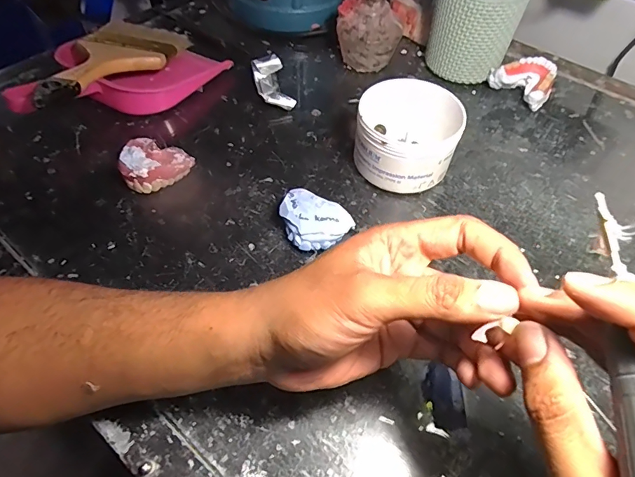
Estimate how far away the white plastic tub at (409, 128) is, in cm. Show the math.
Opposite edges: (409, 78), (409, 193)
Actual span ≈ 10.4 cm
Span in pixels = 193 - 78 = 115 px
Focal length ≈ 430 px
Depth = focal length · actual span / span in pixels = 430 · 10.4 / 115 = 38.9 cm
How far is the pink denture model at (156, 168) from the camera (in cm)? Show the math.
Opposite edges: (117, 163), (195, 163)
Actual span ≈ 7.2 cm
Span in pixels = 195 - 117 = 78 px
Depth = focal length · actual span / span in pixels = 430 · 7.2 / 78 = 39.7 cm
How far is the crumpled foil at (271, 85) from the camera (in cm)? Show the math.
Opposite edges: (267, 55), (288, 111)
Actual span ≈ 6.5 cm
Span in pixels = √((288 - 267)² + (111 - 55)²) = 60 px
Depth = focal length · actual span / span in pixels = 430 · 6.5 / 60 = 46.6 cm
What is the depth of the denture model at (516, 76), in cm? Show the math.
Opposite edges: (492, 70), (546, 101)
Actual span ≈ 7.0 cm
Span in pixels = √((546 - 492)² + (101 - 70)²) = 62 px
Depth = focal length · actual span / span in pixels = 430 · 7.0 / 62 = 48.5 cm
